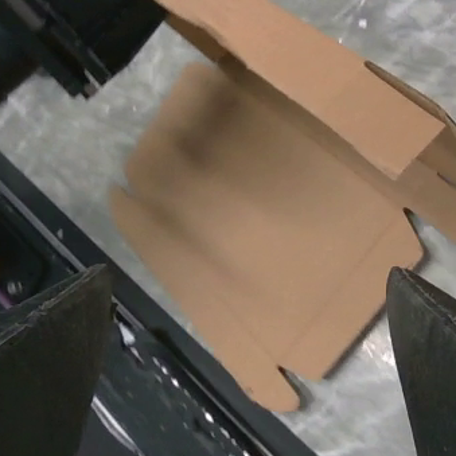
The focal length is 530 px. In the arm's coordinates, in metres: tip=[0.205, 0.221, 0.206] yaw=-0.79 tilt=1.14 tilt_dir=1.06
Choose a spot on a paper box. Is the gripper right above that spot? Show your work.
Paper box: at (276, 174)
Where the gripper would land: (433, 298)
Error right in the picture: about -0.103 m
Error up in the picture: about 0.088 m
Picture right, in the arm's axes = (cos(yaw), sin(yaw)) = (cos(-0.79), sin(-0.79)) = (0.704, -0.710)
Picture up, in the arm's axes = (-sin(yaw), cos(yaw)) = (0.710, 0.704)
Move = error right * picture right + error up * picture up = -0.103 * (0.704, -0.710) + 0.088 * (0.710, 0.704) = (-0.010, 0.135) m
New position = tip + move = (0.205, 0.221) + (-0.010, 0.135) = (0.195, 0.356) m
Distance to move = sqrt((-0.010)^2 + 0.135^2) = 0.135 m
Lined up (within 0.02 m)? 0.135 >= 0.02, so no
